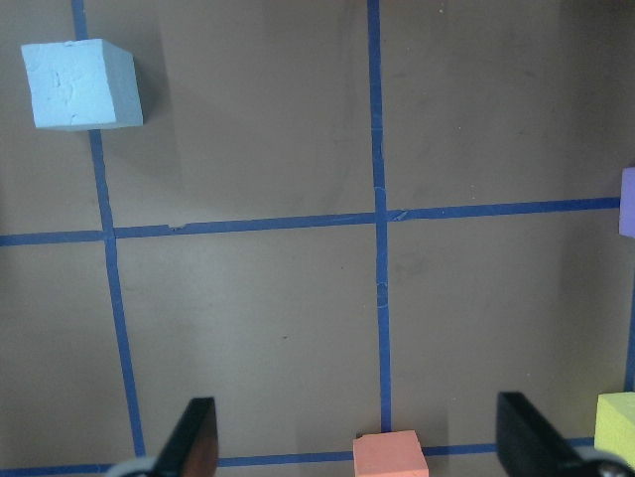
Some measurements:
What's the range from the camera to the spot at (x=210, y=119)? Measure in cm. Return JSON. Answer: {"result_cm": 39.6}
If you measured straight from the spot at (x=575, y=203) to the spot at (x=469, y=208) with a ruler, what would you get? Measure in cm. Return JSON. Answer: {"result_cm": 9.5}
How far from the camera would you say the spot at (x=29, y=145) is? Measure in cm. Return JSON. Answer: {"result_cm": 40.1}
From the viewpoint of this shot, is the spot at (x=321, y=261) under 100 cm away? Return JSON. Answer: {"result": true}
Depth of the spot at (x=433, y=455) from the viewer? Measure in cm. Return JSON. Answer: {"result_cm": 46.0}
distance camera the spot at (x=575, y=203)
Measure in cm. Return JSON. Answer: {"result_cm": 41.0}
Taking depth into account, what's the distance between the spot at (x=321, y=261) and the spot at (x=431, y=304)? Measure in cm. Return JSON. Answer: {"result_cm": 10.9}
